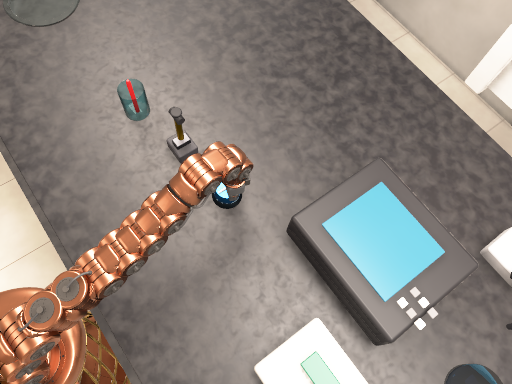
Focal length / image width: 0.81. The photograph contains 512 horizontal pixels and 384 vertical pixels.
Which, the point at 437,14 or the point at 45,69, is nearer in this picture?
the point at 45,69

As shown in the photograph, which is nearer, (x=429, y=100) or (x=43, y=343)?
(x=43, y=343)

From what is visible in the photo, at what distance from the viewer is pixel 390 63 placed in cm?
170.0

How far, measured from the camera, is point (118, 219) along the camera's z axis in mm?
1356

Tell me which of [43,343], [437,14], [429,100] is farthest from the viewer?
[437,14]

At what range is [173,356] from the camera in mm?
1201

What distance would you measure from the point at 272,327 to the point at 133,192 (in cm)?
63.3

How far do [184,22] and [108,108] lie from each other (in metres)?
0.502

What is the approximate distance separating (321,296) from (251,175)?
0.469 m

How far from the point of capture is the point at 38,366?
40.17 inches

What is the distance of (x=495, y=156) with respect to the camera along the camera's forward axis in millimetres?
1552

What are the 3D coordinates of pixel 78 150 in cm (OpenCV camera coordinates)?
(-61.9, -14.5, 144.7)

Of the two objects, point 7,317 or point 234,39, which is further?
point 234,39

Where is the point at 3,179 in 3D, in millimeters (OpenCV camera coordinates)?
(-1424, -70, 2341)

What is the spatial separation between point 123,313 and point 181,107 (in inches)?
29.65

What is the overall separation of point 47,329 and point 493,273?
4.345 feet

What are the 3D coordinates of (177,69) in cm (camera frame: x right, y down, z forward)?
(-30.6, -47.7, 161.6)

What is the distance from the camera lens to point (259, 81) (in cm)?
161.9

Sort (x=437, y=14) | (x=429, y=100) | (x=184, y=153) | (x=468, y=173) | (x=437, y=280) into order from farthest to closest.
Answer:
1. (x=437, y=14)
2. (x=429, y=100)
3. (x=468, y=173)
4. (x=184, y=153)
5. (x=437, y=280)

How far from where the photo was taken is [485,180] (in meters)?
1.507

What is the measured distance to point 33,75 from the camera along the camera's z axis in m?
1.560

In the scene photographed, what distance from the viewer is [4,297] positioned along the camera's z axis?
47.10 inches

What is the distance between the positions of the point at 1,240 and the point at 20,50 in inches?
43.12
